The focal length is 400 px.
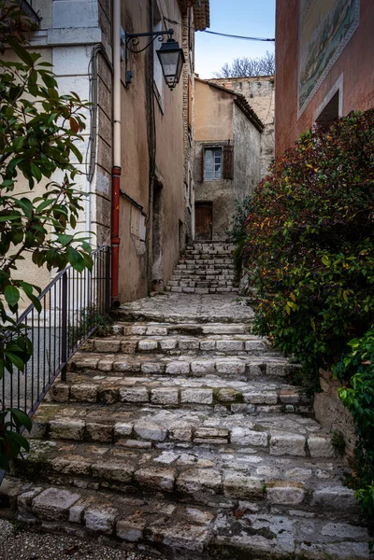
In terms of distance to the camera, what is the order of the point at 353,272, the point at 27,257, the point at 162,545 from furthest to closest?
the point at 27,257 > the point at 353,272 > the point at 162,545

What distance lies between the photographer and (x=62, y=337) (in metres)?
3.83

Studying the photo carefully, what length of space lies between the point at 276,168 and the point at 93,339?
8.85ft

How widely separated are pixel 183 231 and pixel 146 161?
17.7 feet

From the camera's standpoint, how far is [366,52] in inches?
181

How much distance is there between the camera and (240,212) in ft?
40.5

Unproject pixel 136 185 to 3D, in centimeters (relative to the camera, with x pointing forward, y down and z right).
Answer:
(692, -163, -86)

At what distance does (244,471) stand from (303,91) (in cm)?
670

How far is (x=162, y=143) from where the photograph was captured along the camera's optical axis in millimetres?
9148

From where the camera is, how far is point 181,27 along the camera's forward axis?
1264 centimetres

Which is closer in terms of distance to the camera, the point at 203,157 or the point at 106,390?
the point at 106,390

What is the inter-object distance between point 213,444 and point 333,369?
110cm

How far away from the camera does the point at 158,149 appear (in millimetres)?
8719

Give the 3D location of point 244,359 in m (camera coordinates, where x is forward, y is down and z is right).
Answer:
(4.09, 0.81, 0.58)

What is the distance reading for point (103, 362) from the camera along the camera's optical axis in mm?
4098

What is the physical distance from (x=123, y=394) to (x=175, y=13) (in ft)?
37.6

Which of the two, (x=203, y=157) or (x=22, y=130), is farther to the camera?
(x=203, y=157)

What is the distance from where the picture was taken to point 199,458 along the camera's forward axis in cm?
291

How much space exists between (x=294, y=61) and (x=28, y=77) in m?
7.57

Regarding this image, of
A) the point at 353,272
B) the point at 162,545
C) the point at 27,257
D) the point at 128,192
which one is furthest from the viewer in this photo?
the point at 128,192

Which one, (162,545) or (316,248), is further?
(316,248)

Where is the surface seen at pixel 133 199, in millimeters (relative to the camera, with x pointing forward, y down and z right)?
(6516, -1305, -867)

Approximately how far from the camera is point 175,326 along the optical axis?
4840 millimetres
